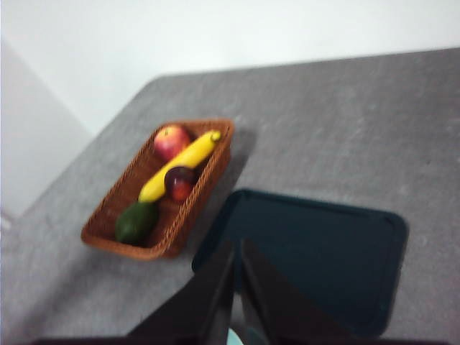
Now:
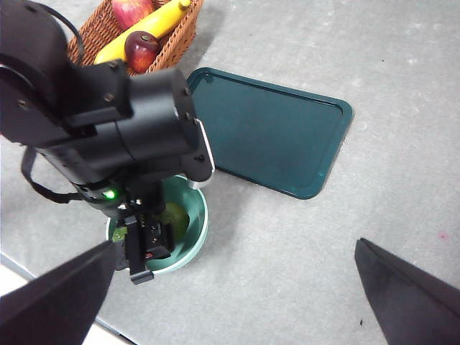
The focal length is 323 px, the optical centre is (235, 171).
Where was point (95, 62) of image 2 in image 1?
[139, 197]
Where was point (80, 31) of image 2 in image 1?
[126, 172]
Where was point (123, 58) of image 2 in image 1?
[163, 190]
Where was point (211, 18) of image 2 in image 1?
[244, 139]
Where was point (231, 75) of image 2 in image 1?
[268, 194]
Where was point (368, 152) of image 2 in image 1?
[436, 274]
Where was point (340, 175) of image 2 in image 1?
[407, 307]
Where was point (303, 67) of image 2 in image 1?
[341, 178]
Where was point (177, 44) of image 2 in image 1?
[212, 173]
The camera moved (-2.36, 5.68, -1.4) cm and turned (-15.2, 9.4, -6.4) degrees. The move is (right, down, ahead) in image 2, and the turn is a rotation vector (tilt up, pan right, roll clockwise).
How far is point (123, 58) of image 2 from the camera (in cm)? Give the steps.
Same point in image 1: (163, 190)
Lens distortion: small
With the camera's turn undone = (163, 190) rotated by (15.2, -9.4, 6.4) degrees = (105, 90)
Disparity in y = 90 - 58 = 32 px
Pixels from centre = 90 - 171 = -81 px
Depth = (focal length * move down - pixels from centre * move ahead) / disparity = (323 * 5.68 - (-81) * (-1.4)) / 32 = (1834.64 - 113.4) / 32 = 1721.24 / 32 = 53.8 cm
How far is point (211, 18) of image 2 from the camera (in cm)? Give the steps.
Same point in image 1: (244, 139)
Lens distortion: small
With the camera's turn undone = (244, 139) rotated by (15.2, -9.4, 6.4) degrees = (198, 45)
Disparity in y = 45 - 18 = 27 px
Pixels from centre = 45 - 171 = -126 px
Depth = (focal length * move down - pixels from centre * move ahead) / disparity = (323 * 5.68 - (-126) * (-1.4)) / 27 = (1834.64 - 176.4) / 27 = 1658.24 / 27 = 61.4 cm
